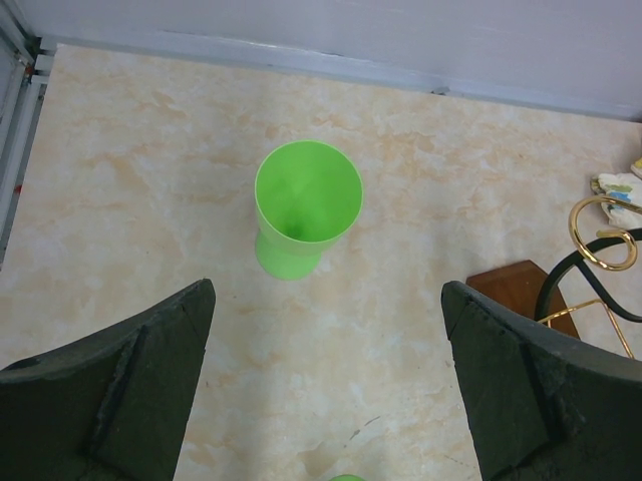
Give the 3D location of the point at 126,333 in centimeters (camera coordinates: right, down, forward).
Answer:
(-4.9, 2.3, 9.5)

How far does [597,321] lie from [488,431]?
49.4cm

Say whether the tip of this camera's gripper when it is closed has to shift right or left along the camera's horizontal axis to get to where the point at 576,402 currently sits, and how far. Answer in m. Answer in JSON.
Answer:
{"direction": "right", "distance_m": 0.044}

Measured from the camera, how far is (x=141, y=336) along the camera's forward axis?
0.310ft

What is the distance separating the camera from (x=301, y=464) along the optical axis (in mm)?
389

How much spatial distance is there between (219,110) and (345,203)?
251 mm

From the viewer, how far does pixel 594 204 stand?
1.774 ft

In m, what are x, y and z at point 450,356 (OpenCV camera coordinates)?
(0.143, 0.132, 0.448)

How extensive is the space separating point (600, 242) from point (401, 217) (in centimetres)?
20.7

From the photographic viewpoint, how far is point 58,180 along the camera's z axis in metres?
0.422

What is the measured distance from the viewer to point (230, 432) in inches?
15.19

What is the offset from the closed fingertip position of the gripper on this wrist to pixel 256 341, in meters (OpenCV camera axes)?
(-0.075, 0.087, 0.265)

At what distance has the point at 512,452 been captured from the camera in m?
0.094

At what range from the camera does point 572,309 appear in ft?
1.406

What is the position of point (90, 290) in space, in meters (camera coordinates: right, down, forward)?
(-0.241, 0.050, 0.398)

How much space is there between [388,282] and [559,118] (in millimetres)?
377

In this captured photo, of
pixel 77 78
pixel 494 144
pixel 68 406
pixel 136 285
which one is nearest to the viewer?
pixel 68 406

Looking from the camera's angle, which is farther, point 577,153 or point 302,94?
point 577,153

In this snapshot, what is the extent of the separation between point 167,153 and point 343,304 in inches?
10.52

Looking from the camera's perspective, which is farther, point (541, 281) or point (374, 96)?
point (374, 96)

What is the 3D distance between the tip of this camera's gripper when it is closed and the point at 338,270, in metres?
0.303

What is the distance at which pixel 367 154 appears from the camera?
1.642 ft

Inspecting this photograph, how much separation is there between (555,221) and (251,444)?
0.468 meters

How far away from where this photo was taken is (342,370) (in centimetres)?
42.2

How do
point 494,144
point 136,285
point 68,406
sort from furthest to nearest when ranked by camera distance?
point 494,144 → point 136,285 → point 68,406

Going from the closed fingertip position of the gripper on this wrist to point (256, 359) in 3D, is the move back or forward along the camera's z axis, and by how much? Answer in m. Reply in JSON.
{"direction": "forward", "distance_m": 0.260}
